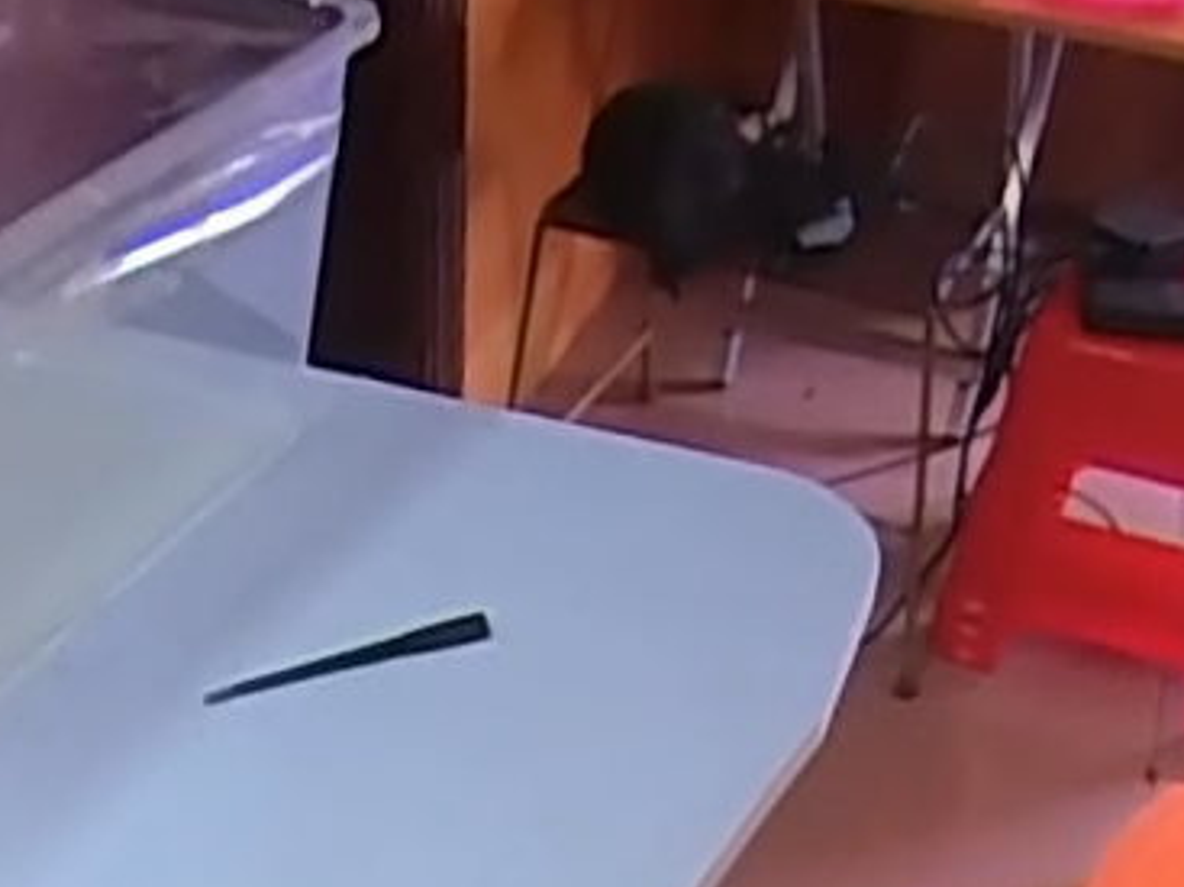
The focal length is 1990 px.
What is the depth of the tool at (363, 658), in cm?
59.5
